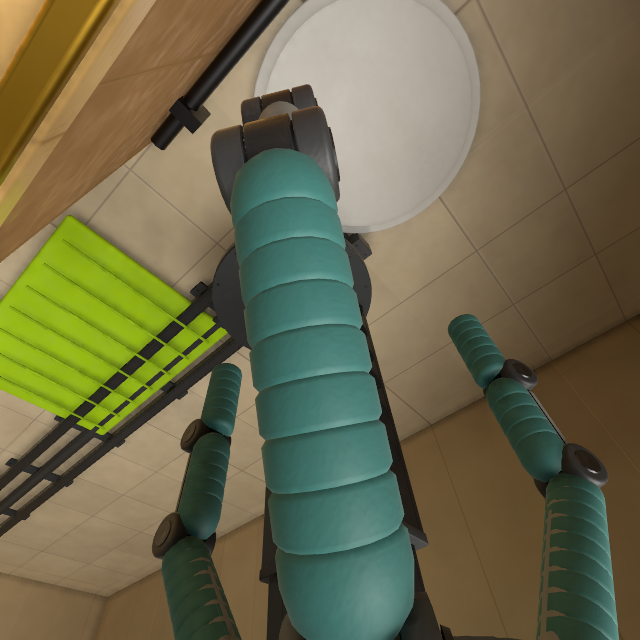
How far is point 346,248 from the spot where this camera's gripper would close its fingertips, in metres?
0.793

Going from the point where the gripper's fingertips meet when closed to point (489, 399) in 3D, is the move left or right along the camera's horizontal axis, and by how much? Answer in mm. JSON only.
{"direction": "right", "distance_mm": 65}

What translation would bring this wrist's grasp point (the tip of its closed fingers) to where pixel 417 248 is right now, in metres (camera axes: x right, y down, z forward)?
(0.316, -0.222, 1.066)

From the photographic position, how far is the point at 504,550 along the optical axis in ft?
4.330

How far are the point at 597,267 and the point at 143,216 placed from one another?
151.9cm

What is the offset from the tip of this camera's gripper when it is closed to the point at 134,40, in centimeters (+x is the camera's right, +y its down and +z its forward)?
(-14.0, -19.2, 10.2)

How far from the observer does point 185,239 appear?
117.1 cm

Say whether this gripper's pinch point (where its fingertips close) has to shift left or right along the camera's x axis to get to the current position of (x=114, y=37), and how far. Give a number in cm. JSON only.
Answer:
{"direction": "left", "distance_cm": 9.8}

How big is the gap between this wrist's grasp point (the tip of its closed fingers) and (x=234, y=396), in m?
0.068

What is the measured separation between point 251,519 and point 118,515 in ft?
2.451

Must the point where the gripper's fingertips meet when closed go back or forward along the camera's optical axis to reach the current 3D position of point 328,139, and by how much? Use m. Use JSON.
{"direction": "back", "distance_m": 0.121}

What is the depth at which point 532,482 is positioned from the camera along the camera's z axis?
138.4 cm

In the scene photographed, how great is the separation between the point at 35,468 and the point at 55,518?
1.705 ft

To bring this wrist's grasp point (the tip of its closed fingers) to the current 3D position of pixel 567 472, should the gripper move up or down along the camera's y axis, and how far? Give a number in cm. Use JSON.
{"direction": "down", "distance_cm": 6.2}

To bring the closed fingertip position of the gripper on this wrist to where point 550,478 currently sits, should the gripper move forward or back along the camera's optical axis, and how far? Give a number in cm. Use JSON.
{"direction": "back", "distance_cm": 4.9}

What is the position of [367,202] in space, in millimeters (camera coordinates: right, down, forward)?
(140, -347, 1116)

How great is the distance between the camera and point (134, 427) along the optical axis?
1631 millimetres

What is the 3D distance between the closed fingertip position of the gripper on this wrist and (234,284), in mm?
850

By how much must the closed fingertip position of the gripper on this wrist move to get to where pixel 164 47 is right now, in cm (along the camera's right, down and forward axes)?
(-15.5, -25.1, 19.1)

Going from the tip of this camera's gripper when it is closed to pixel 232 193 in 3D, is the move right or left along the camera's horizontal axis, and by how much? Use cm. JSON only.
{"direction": "left", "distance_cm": 1.7}
